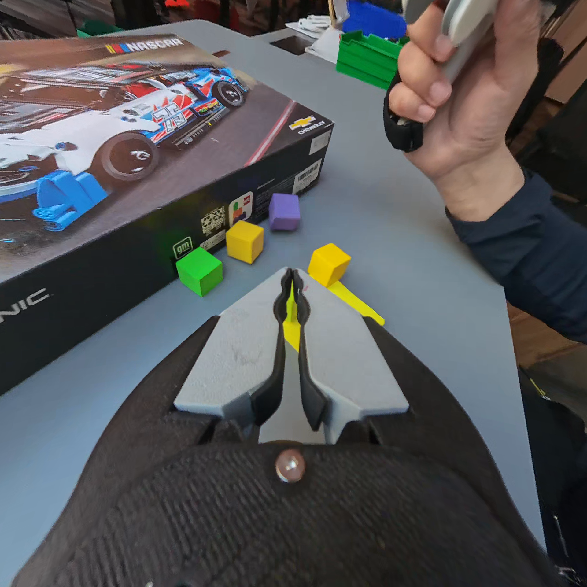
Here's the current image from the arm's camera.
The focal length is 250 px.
How far does point (512, 435) sit from point (282, 253)?
(A) 407 millimetres
(B) 242 millimetres
(C) 1154 millimetres
(D) 686 millimetres

B

Measure how much further back point (400, 4) is relative to point (507, 414).
(A) 1335 millimetres
(B) 666 millimetres

A

Which has the lower depth value, point (387, 23) or point (512, 435)?
(A) point (512, 435)
(B) point (387, 23)

A

Give me the range from the camera to point (285, 255).
(A) 431 millimetres
(B) 249 millimetres

B

camera to point (508, 106) distance pls
(A) 92 millimetres
(B) 360 millimetres
(C) 182 millimetres
(D) 710 millimetres

C

